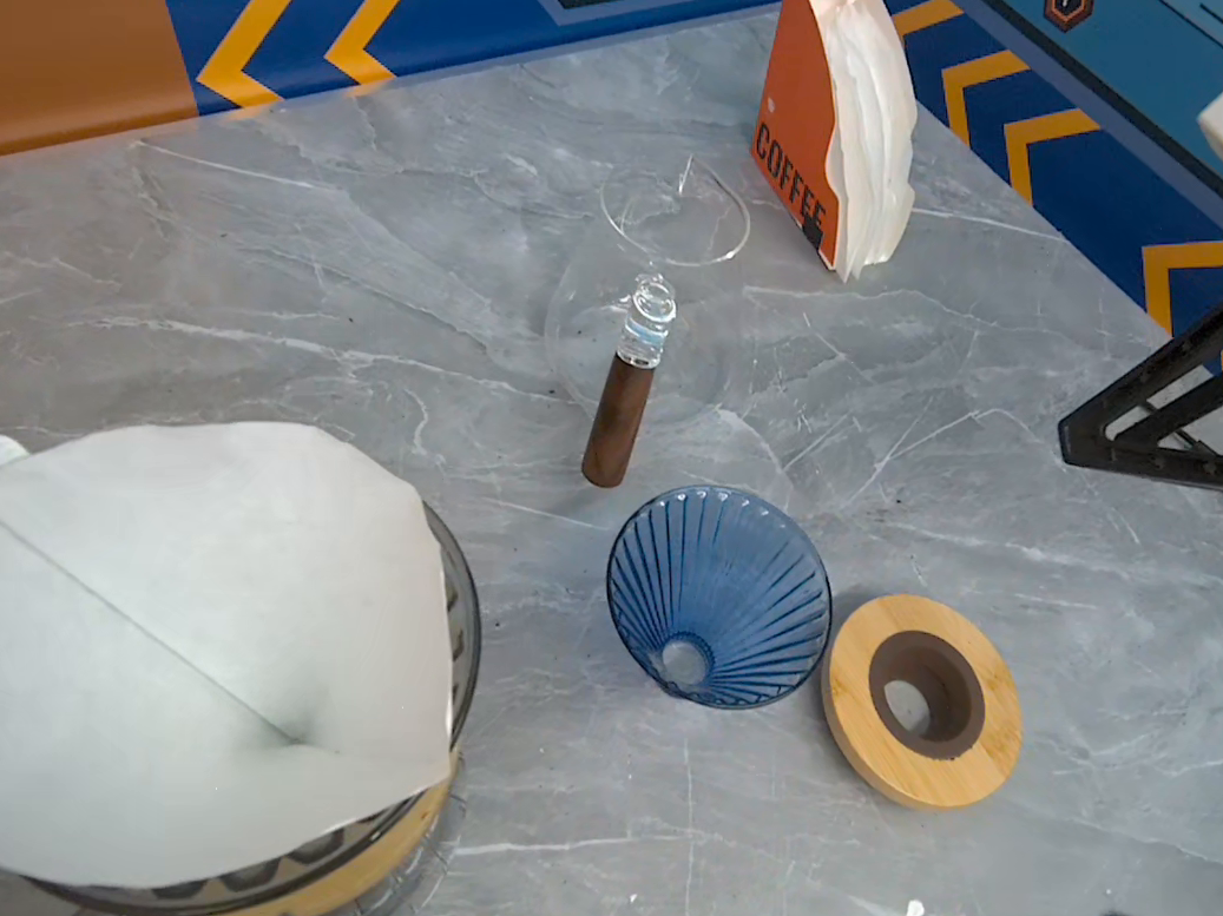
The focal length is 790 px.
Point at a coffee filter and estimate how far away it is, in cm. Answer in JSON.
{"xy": [150, 639], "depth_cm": 20.4}
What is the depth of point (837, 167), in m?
0.52
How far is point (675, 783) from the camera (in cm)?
36.2
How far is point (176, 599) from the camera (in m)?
0.20
